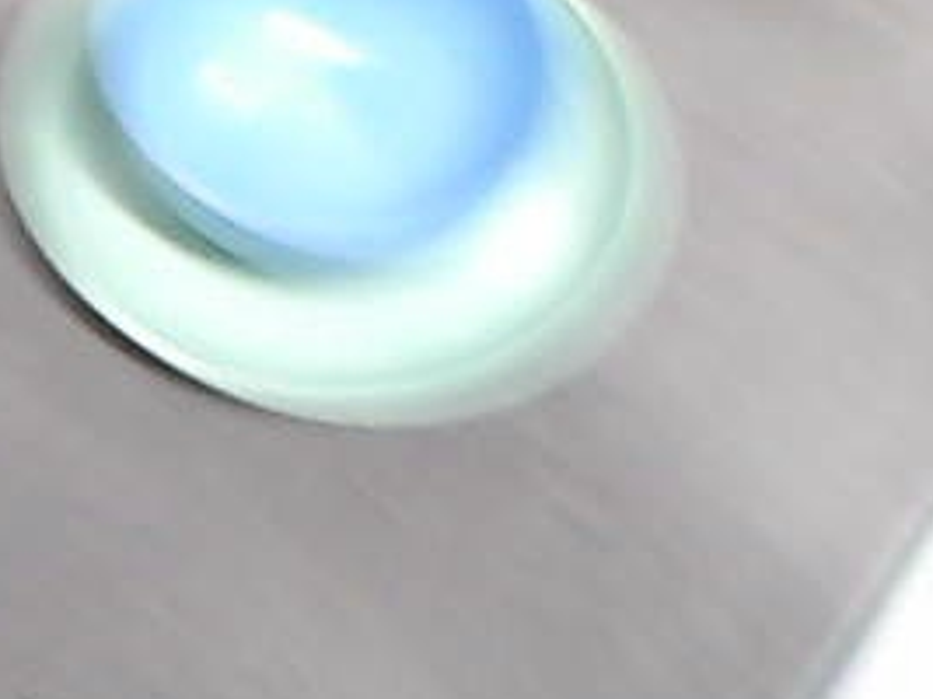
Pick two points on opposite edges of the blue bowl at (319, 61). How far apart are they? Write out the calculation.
Real size ≈ 13.9 cm
Edges: (96, 73), (550, 73)
Size in pixels = 550 - 96 = 454 px
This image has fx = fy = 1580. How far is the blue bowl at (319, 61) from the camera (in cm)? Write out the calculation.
Distance = focal length · real size / size in pixels = 1580 · 13.9 / 454 = 48.4 cm
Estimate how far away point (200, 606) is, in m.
0.425
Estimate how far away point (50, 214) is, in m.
0.461
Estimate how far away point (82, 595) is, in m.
0.421
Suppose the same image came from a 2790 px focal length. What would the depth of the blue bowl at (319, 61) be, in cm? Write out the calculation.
Distance = focal length · real size / size in pixels = 2790 · 13.9 / 454 = 85.4 cm
